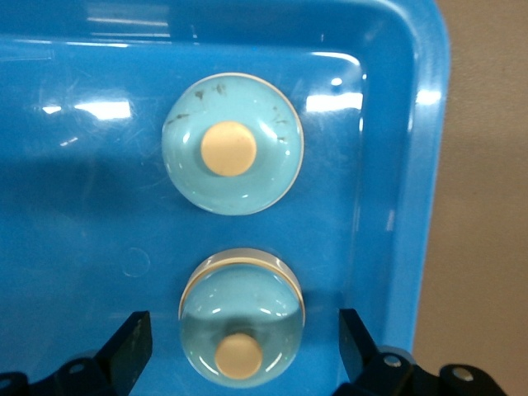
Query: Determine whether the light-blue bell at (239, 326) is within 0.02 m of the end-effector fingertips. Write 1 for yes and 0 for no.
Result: 0
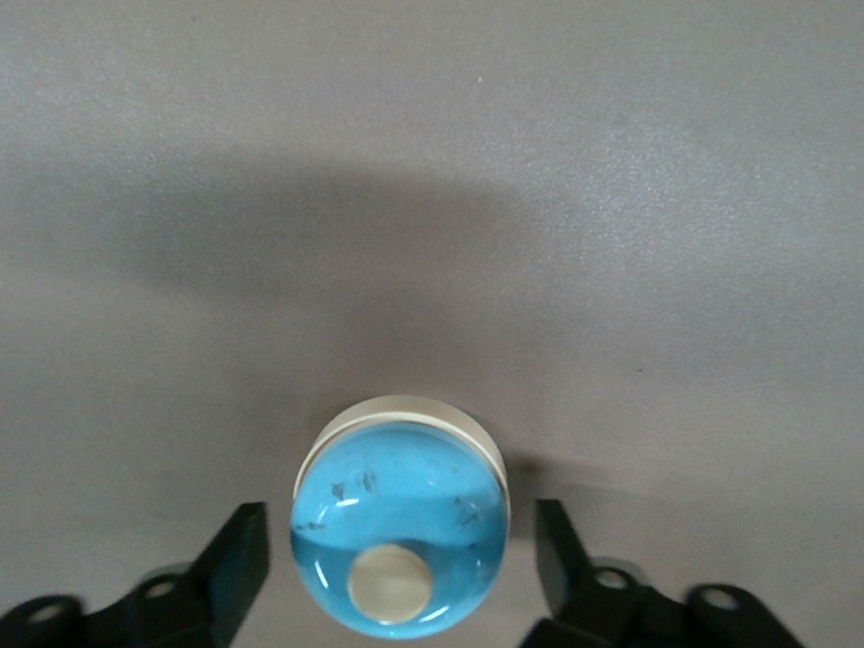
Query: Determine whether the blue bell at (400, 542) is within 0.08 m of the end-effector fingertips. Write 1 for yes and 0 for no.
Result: 1
